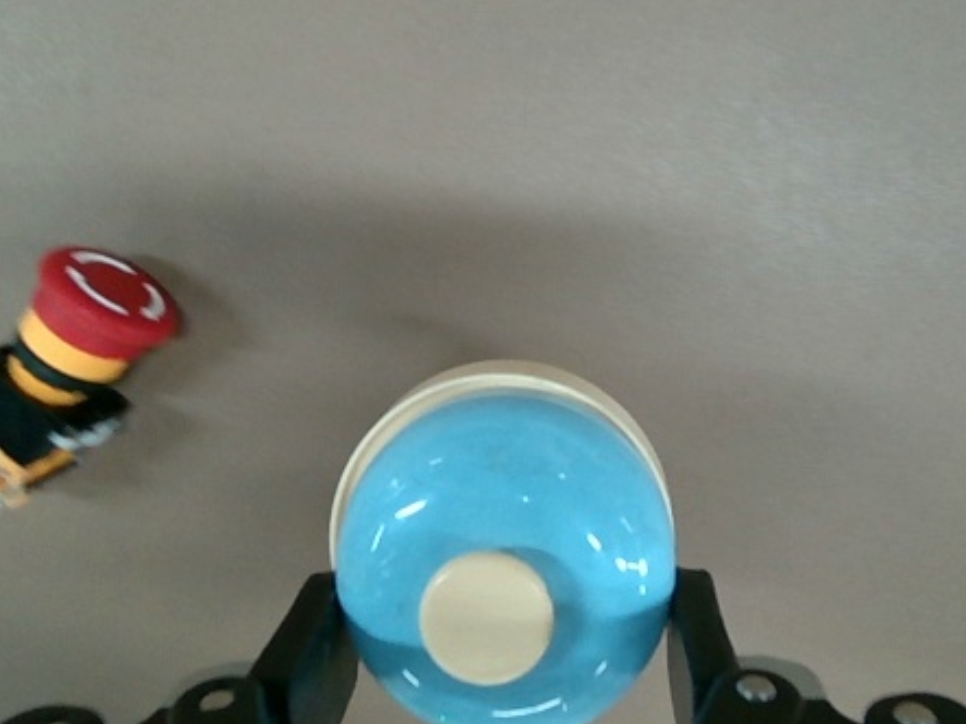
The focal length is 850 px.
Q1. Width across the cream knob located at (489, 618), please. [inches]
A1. 0.8

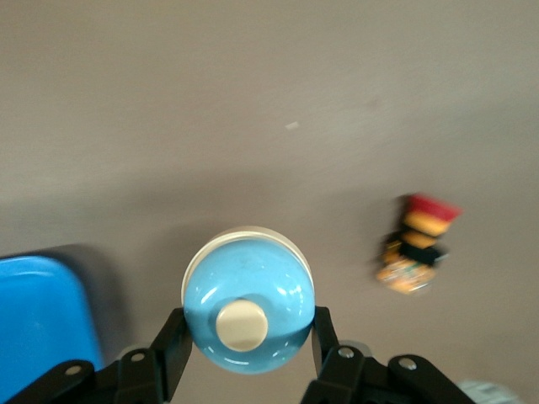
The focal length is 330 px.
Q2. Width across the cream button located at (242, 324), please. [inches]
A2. 0.8

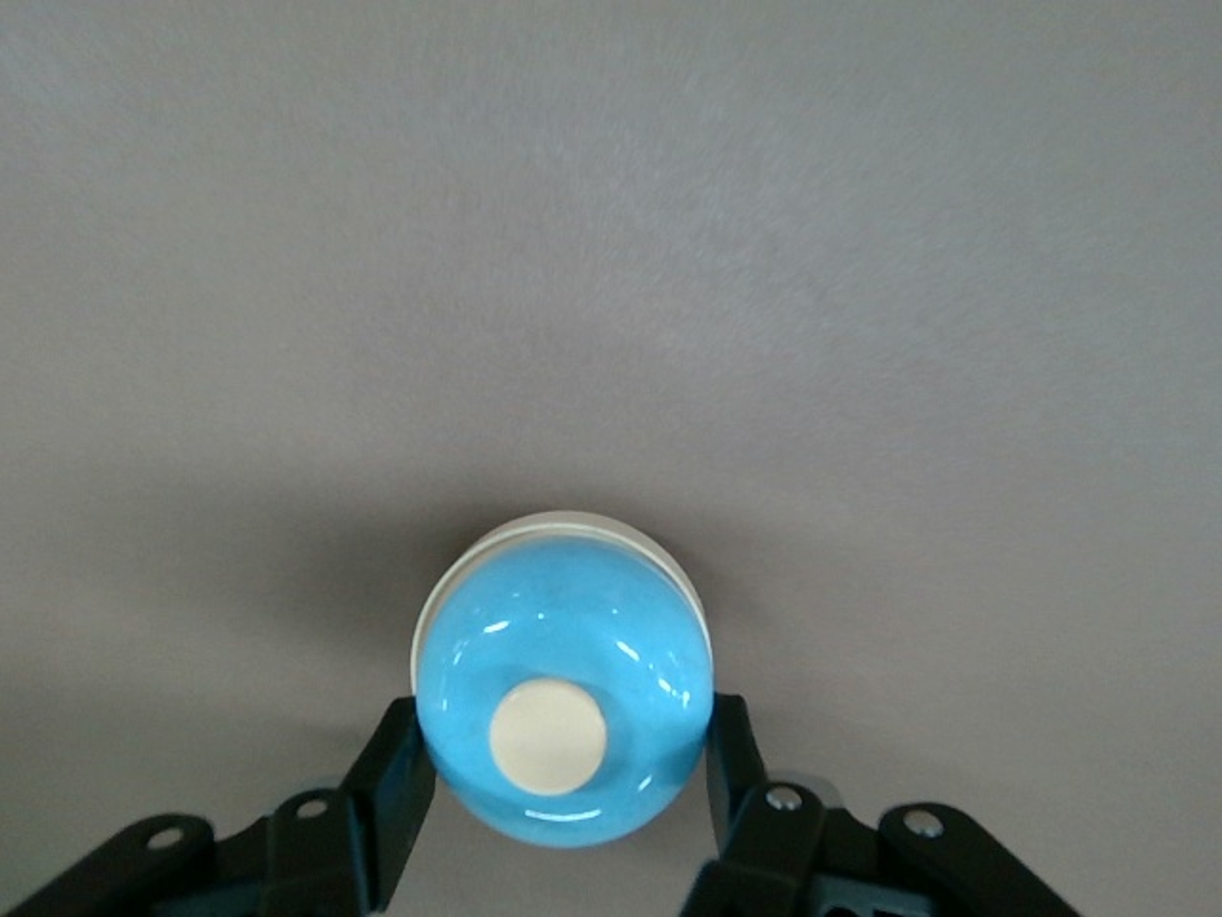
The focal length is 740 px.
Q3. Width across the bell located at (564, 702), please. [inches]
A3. 2.2

